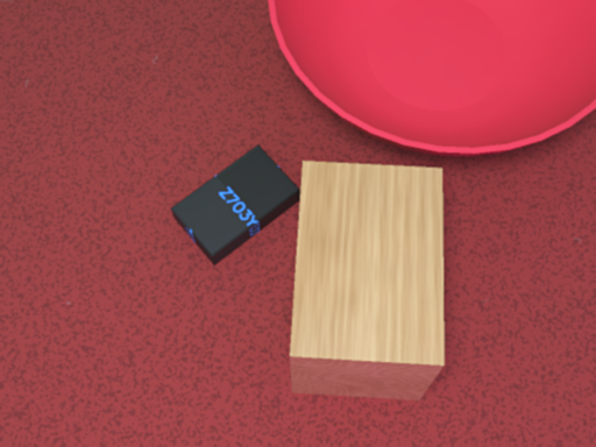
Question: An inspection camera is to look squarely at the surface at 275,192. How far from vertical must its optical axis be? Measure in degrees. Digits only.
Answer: 0

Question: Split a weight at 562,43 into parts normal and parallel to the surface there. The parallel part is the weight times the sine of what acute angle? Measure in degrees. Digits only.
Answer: 44

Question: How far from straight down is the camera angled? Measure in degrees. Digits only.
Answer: 23

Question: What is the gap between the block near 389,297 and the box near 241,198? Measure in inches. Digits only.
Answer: 0.5

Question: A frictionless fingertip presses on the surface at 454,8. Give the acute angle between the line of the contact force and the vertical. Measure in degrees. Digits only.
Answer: 0

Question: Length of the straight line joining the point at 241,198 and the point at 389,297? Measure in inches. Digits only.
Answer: 4.5

